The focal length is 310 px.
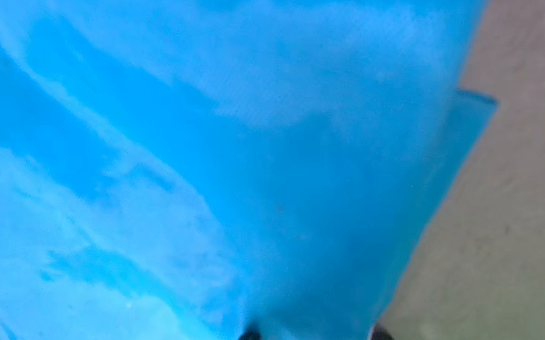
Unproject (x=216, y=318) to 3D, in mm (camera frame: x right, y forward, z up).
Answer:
(-17, 102, -45)

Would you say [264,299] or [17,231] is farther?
[17,231]

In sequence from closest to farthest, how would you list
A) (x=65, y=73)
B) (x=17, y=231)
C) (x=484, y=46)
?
1. (x=484, y=46)
2. (x=65, y=73)
3. (x=17, y=231)

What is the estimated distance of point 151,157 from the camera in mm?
81

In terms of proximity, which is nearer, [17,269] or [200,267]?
[200,267]

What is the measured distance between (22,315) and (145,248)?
8.2cm

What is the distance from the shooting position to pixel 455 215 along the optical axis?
0.219 feet

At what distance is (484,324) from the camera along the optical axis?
0.242 feet

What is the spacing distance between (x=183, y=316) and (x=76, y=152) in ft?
0.185

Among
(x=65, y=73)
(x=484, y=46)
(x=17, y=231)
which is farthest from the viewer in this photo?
(x=17, y=231)

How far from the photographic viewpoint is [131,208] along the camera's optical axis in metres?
0.091

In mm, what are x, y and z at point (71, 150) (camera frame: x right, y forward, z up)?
(-51, 89, 5)

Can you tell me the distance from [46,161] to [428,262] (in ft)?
0.342

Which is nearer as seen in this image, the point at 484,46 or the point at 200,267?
the point at 484,46

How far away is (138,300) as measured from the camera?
109 mm

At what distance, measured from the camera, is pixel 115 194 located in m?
0.091

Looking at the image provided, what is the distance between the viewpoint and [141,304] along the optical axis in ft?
0.359

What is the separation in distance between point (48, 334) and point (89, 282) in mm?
48

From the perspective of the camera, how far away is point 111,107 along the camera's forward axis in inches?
3.07

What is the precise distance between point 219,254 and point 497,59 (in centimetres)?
7.9

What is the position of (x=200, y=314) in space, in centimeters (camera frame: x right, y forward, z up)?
(-2.2, 10.3, -4.3)

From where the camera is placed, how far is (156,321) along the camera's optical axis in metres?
0.111
